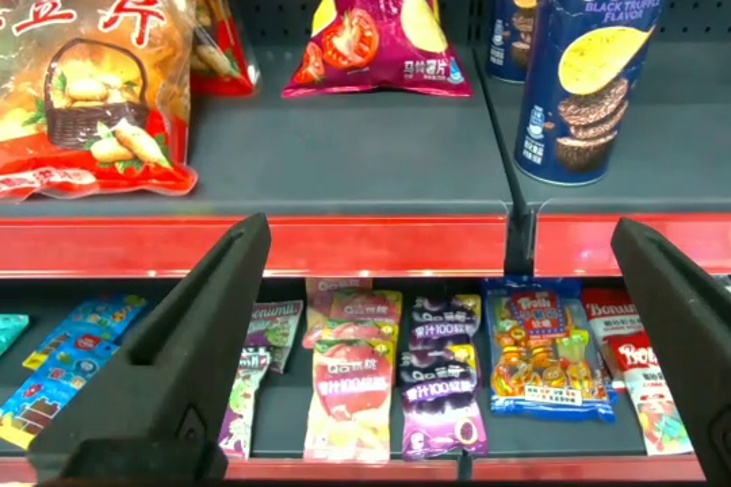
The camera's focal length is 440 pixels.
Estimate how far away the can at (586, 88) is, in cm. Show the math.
True size ~ 5.9 cm
Edge pixels: (527, 78), (628, 95)
Apparent size = sqrt((628 - 527)**2 + (95 - 78)**2) = 102 px
Distance = focal length * true size / apparent size = 440 * 5.9 / 102 = 25.5 cm
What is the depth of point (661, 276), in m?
0.097
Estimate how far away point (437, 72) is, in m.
0.385
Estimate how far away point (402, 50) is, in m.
0.372
